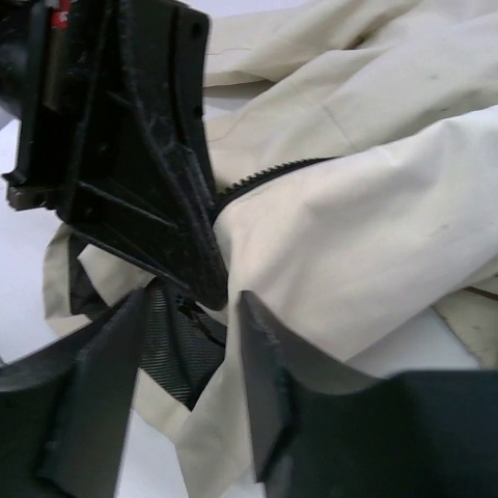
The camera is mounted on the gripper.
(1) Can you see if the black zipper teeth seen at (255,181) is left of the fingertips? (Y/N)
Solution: N.
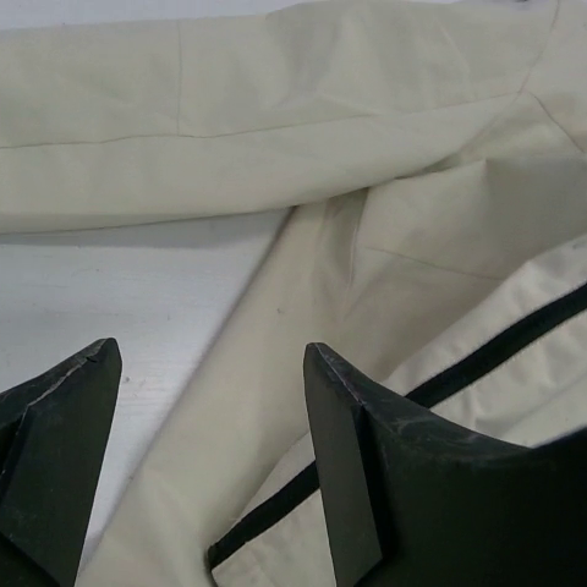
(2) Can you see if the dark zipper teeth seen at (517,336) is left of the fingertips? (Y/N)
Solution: N.
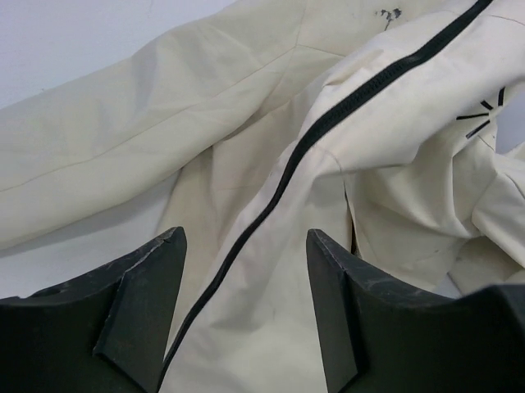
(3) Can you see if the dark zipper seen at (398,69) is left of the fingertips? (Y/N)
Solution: N.
